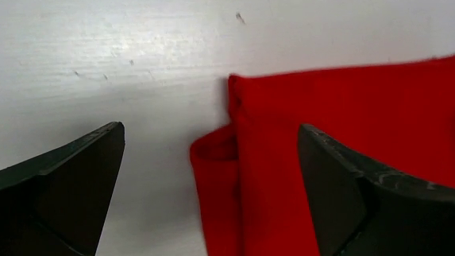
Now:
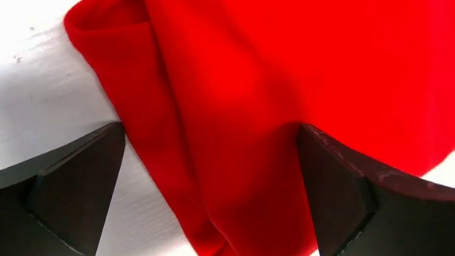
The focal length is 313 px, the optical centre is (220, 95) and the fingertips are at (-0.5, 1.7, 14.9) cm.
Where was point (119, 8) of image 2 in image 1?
[220, 147]
